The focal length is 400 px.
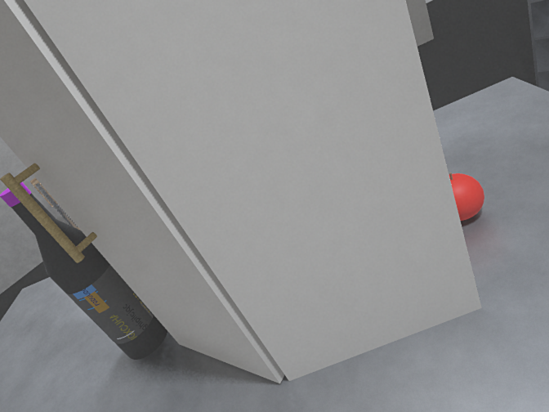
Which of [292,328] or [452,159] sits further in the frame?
[452,159]

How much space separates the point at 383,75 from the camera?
29.5 centimetres

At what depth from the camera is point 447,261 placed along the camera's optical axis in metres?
0.39

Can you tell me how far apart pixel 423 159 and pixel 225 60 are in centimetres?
17.9

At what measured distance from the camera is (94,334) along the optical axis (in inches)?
26.76

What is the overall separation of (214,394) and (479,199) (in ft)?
1.33

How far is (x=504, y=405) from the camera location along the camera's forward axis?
35.2 centimetres

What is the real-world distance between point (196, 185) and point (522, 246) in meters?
0.38

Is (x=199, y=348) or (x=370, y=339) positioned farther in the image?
(x=199, y=348)

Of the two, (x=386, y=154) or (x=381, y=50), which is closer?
(x=381, y=50)

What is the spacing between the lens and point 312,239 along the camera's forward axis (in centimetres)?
35.9

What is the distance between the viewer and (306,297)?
15.44 inches

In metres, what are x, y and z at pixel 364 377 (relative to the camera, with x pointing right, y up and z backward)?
(0.093, -0.179, -0.421)

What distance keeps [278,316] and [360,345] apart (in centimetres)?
10.4

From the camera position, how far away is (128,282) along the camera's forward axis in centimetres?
49.5

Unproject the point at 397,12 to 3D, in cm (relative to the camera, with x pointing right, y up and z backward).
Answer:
(8.3, 13.1, -27.5)

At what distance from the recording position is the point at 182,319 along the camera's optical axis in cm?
48.0
